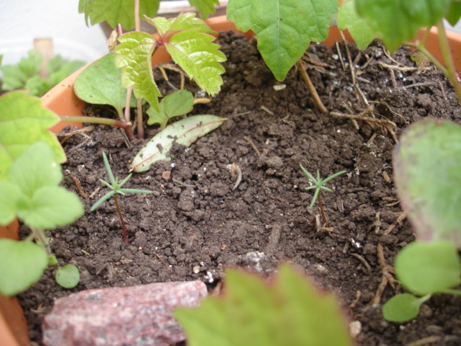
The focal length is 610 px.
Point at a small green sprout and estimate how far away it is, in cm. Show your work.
Location: (116, 192)
Endpoints: (103, 151), (126, 244)
Apparent size = √((126 − 103)² + (244 − 151)²) = 96 px
True size ≈ 3.5 cm
Depth = focal length × true size ÷ apparent size = 610 × 3.5 ÷ 96 = 22.2 cm
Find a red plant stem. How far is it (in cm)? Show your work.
Location: (101, 122)
Endpoints: (59, 117), (132, 130)
Apparent size = √((132 − 59)² + (130 − 117)²) = 74 px
True size ≈ 3.2 cm
Depth = focal length × true size ÷ apparent size = 610 × 3.2 ÷ 74 = 26.4 cm
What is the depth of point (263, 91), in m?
0.29
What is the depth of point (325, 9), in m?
0.25
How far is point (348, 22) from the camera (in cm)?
25.3
